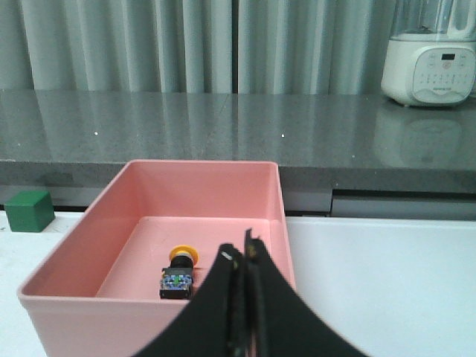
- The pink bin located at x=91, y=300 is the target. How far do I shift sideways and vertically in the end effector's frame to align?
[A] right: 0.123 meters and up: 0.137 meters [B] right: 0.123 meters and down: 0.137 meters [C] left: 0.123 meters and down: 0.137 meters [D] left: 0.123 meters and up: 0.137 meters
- C
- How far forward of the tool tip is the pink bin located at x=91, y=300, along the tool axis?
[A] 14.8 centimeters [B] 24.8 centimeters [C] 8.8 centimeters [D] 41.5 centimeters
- A
